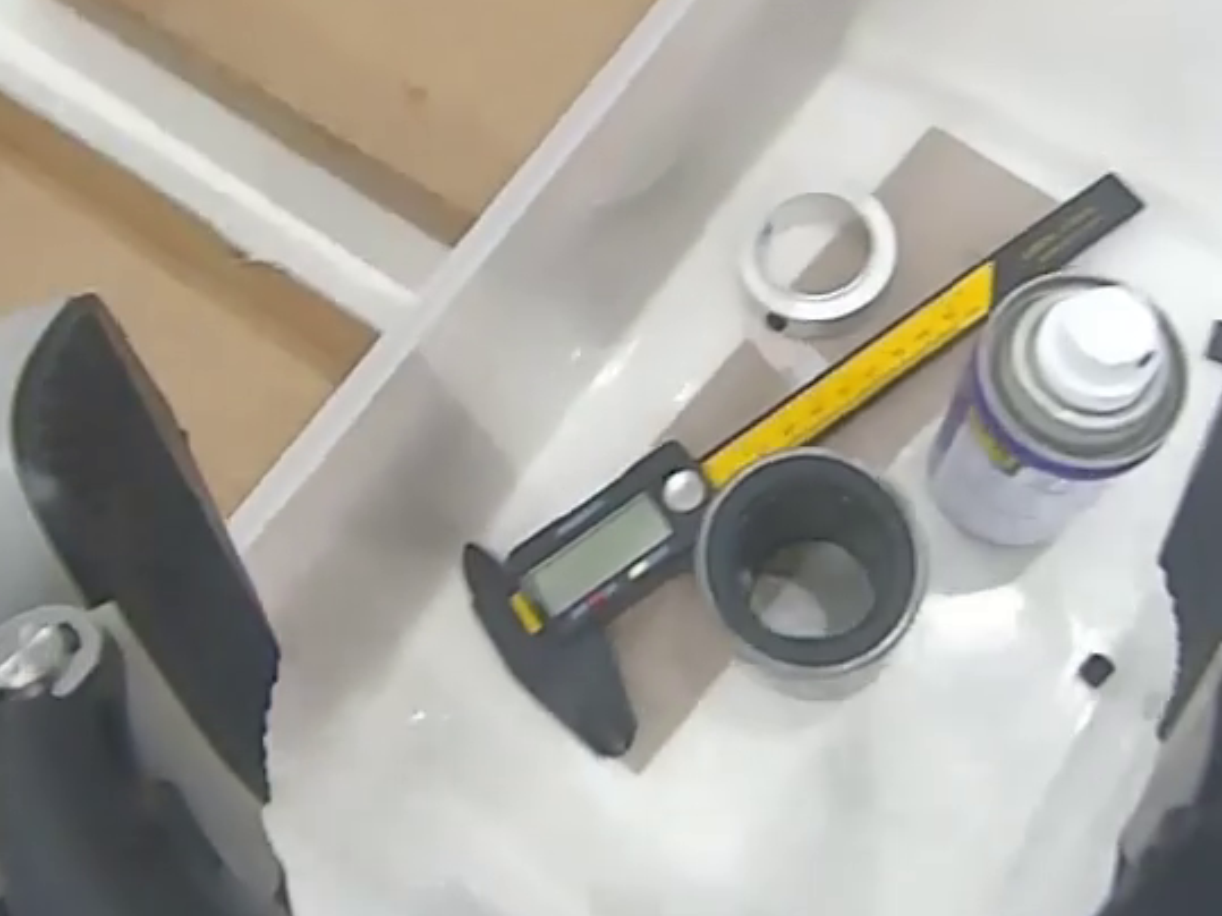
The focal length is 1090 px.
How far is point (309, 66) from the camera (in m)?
0.40
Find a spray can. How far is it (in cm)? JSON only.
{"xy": [1066, 393], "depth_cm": 21.7}
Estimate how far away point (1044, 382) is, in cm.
22.0
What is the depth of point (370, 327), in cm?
29.1
